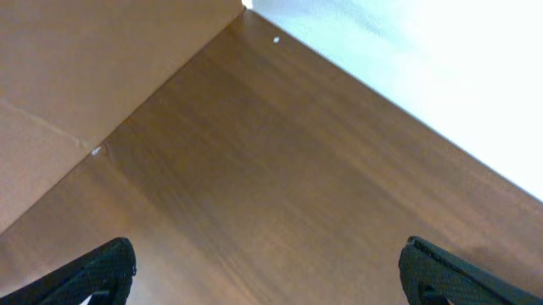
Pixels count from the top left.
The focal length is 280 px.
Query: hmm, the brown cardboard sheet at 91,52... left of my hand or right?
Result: left
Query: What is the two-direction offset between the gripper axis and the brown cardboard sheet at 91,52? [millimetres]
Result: 261 to the left, then 31 up
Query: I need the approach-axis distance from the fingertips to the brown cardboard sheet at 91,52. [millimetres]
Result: 345
